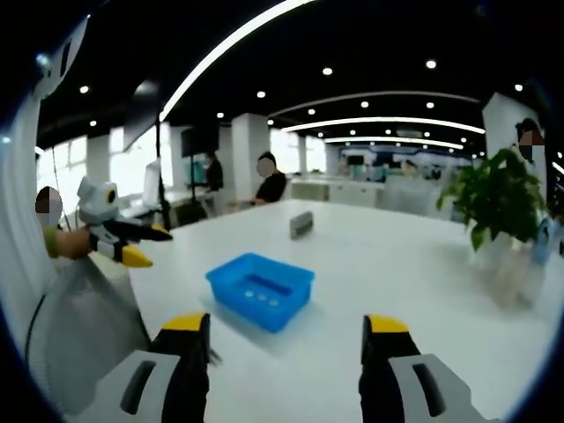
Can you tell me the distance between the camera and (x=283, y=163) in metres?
5.68

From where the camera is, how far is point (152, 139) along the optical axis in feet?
10.12

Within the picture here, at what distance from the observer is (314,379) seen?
166 millimetres

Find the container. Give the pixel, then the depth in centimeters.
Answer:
[261,295], 33.5 centimeters

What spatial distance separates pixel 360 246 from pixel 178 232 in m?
0.73

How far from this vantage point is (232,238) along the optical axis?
2.118ft

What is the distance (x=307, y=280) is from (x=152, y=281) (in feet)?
1.24

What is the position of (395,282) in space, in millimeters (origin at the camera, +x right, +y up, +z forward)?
(242, -127, 344)

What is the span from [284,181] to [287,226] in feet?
5.42

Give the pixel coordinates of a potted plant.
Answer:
[498,198]

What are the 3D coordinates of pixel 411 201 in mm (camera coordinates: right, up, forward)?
(1101, 199, 1339)

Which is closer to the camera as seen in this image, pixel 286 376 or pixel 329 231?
pixel 286 376

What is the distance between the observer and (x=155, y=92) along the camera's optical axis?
54.7cm

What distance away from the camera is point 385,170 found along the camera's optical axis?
466.4cm

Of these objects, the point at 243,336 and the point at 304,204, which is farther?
the point at 304,204

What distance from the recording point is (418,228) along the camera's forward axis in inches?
25.78

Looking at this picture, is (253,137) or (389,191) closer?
(389,191)

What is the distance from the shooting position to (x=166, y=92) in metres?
2.19

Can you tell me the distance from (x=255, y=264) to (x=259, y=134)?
411.5 centimetres
